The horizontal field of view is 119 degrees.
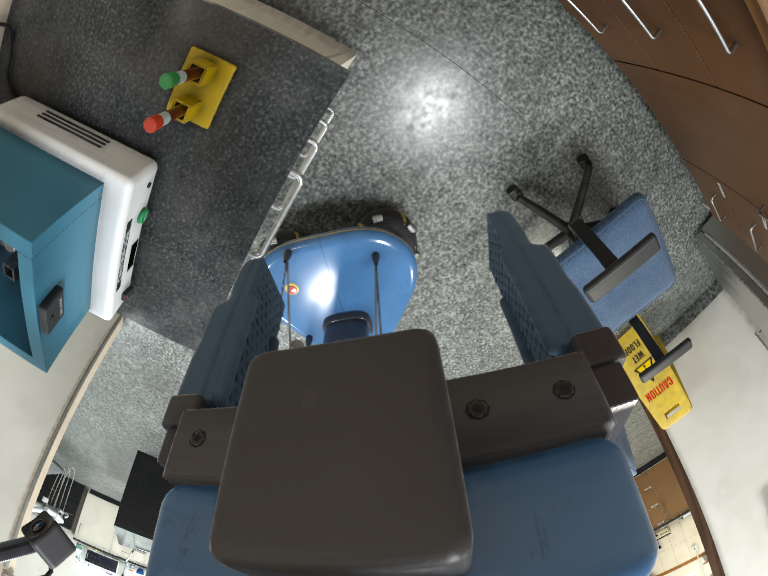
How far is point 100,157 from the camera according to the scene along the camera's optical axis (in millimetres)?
305

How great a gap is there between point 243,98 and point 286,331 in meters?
1.475

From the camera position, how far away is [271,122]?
36.5 centimetres

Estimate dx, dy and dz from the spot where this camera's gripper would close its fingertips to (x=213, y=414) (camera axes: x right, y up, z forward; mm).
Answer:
(-37, -41, -81)

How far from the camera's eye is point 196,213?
0.425 m

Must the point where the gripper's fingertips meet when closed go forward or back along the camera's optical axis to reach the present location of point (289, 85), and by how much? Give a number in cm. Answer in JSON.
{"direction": "forward", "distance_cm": 18.4}

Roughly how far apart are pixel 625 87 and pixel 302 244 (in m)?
1.335

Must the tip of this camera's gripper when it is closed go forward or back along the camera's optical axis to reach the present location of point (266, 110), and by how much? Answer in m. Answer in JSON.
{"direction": "forward", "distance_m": 0.198}

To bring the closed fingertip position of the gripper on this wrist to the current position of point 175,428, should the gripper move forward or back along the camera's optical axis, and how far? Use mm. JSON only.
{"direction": "back", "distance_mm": 71}

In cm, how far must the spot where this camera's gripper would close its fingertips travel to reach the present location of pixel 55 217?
31.3

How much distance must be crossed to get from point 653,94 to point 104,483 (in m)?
5.986

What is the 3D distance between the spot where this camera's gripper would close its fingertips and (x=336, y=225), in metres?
1.275

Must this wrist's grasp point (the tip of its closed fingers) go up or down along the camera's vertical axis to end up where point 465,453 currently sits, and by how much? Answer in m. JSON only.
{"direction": "down", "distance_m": 0.040}

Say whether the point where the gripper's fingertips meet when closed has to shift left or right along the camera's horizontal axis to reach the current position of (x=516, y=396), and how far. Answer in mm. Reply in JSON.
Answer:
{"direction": "right", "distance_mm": 28}

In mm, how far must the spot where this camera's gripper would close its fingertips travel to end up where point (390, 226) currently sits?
1068

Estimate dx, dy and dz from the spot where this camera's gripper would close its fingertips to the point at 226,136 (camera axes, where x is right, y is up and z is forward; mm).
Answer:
(-176, 160, 212)

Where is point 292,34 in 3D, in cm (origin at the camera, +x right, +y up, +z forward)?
(-11.6, 32.2, 38.5)

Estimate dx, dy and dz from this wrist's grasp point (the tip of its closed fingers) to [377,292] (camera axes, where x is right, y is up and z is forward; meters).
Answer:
(-0.016, -0.024, 0.912)

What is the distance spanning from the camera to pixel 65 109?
31.3cm

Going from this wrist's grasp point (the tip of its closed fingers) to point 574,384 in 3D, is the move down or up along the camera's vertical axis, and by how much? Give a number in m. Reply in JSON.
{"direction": "down", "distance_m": 0.030}
